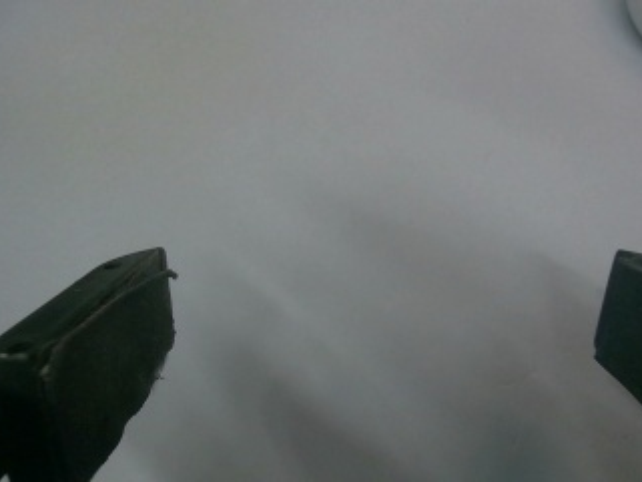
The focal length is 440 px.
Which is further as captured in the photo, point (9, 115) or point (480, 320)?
point (9, 115)

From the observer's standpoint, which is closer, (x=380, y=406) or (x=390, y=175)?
(x=380, y=406)

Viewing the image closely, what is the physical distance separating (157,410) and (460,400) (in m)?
0.082

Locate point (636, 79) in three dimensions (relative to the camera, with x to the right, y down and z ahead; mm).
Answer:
(118, -60, 157)

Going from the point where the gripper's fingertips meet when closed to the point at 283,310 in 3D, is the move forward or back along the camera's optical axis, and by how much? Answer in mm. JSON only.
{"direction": "forward", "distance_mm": 19}

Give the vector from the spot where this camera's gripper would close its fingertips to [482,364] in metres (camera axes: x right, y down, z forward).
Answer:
(0.030, 0.026, 0.002)

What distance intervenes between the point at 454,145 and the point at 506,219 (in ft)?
0.114

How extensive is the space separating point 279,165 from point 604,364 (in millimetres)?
117

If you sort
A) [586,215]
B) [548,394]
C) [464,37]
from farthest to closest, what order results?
1. [464,37]
2. [586,215]
3. [548,394]

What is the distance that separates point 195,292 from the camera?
13.9 cm

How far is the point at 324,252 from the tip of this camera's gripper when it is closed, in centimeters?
3.0

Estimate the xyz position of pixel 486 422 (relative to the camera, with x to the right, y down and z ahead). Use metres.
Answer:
(0.041, 0.045, 0.107)

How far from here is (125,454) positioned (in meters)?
0.117

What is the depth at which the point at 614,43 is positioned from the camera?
168mm

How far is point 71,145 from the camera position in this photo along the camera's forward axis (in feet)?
0.602

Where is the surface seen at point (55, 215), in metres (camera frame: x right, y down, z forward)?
(-0.098, -0.009, 0.165)

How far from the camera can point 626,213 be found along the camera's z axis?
0.130 metres

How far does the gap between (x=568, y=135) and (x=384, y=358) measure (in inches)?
4.02

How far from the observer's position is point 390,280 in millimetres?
131

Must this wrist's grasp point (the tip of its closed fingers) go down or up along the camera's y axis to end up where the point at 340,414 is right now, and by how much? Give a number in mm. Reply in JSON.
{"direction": "down", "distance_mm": 39}

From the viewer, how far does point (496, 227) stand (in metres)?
0.134

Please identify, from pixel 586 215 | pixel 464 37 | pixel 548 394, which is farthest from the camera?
pixel 464 37

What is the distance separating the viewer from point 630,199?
13.2cm

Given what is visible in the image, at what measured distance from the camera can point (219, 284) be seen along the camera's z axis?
0.139 m

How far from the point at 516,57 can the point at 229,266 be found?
13.9cm

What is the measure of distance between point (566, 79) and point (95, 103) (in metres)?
0.196
